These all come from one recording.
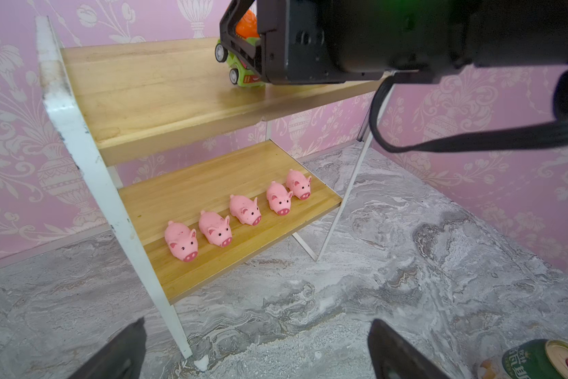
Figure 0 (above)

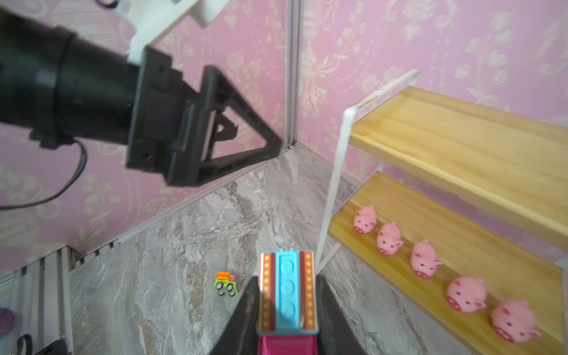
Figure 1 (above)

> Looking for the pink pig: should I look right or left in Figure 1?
Right
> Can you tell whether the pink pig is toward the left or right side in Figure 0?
Left
